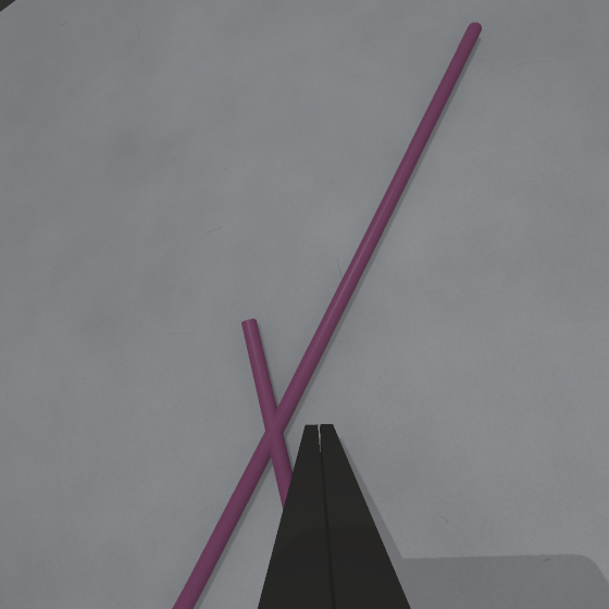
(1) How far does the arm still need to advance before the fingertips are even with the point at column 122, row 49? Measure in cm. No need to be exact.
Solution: 10 cm
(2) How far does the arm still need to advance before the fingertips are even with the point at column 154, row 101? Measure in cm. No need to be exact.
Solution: 8 cm
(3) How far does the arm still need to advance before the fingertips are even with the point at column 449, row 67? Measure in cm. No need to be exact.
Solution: 5 cm
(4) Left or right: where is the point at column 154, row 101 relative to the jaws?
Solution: left
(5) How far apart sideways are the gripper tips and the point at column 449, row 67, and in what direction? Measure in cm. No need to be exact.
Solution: right: 5 cm
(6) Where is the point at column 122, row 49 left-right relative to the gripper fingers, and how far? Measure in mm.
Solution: left: 90 mm
